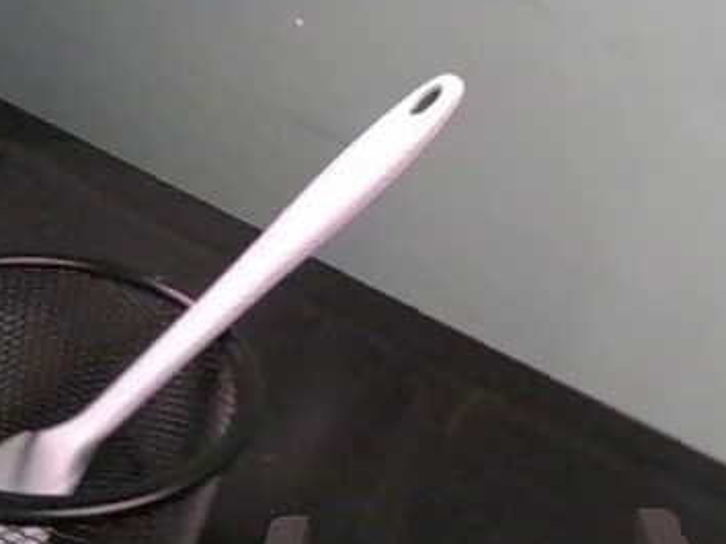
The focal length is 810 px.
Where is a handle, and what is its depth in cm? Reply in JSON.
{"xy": [402, 132], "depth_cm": 20.4}
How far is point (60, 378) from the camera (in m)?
0.23
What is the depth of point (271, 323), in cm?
39.2
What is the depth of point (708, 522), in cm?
37.6
